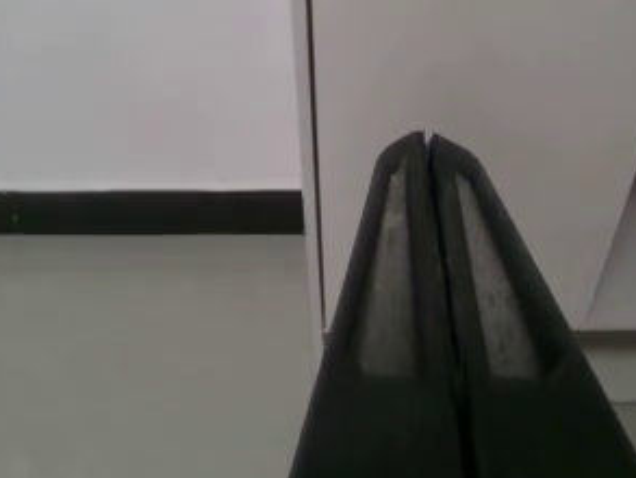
In camera coordinates, pixel 270,31 has a depth of 67 cm.
Pixel 441,105 is at a depth of 43 cm.
Checking pixel 398,3 against pixel 595,277, the farther from the camera turns out to be pixel 595,277.
